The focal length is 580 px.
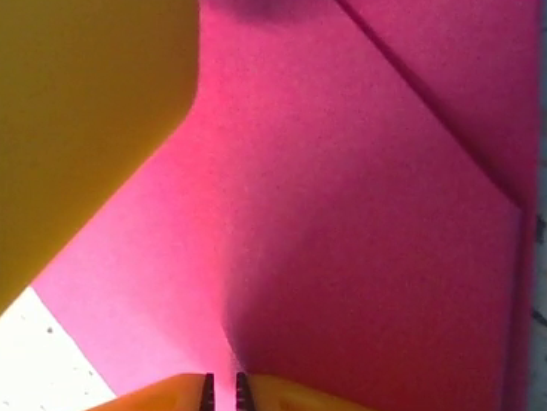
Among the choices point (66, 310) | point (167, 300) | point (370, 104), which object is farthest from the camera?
point (66, 310)

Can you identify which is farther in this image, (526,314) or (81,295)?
(81,295)

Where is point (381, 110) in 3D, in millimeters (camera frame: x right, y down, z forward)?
(11, -10, 64)

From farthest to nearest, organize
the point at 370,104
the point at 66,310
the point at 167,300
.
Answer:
1. the point at 66,310
2. the point at 167,300
3. the point at 370,104

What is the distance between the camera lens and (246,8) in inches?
2.63

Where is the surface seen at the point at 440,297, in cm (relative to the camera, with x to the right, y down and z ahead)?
(1.9, 1.0, 6.9)

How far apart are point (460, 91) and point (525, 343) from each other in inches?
1.15

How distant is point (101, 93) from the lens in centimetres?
4.7

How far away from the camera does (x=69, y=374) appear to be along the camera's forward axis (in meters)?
0.131

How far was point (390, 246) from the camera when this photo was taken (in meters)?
0.069

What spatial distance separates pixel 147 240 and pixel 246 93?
32 millimetres

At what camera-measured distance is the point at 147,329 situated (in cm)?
10.1

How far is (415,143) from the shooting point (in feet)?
0.208

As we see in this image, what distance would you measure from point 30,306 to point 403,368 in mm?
89

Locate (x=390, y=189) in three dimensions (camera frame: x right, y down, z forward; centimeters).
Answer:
(1.3, -0.2, 6.7)

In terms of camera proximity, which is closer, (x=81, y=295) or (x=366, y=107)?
(x=366, y=107)

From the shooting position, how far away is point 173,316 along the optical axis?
9.5cm

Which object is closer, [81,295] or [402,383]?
[402,383]

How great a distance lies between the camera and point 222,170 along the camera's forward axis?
7.9 cm

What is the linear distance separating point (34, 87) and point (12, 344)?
12.2 centimetres

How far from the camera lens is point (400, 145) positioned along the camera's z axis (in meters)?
0.064
